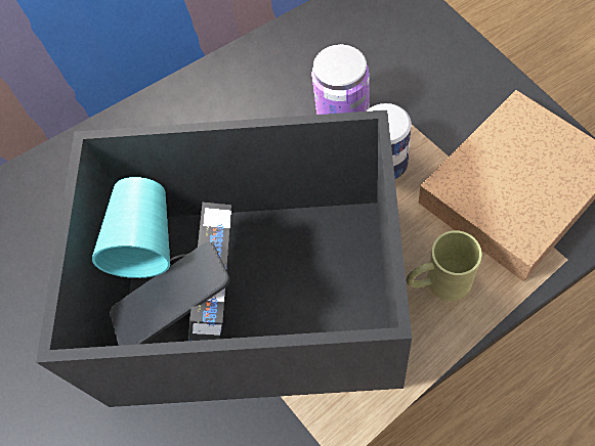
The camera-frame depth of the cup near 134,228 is 77 cm.
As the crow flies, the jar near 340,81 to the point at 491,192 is 27 cm.
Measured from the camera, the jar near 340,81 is 97 cm away.
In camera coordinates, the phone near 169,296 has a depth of 80 cm.
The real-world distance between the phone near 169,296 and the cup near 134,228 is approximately 9 cm.
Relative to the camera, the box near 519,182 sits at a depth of 95 cm.
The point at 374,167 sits 93 cm from the camera.
